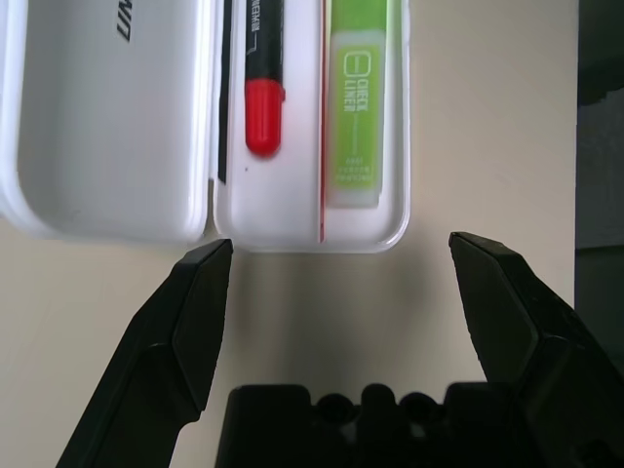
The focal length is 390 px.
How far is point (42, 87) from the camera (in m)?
0.100
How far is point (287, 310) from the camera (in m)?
0.171
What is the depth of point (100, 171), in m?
0.121
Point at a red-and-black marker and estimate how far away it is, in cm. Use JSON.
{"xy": [265, 93], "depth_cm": 16.9}
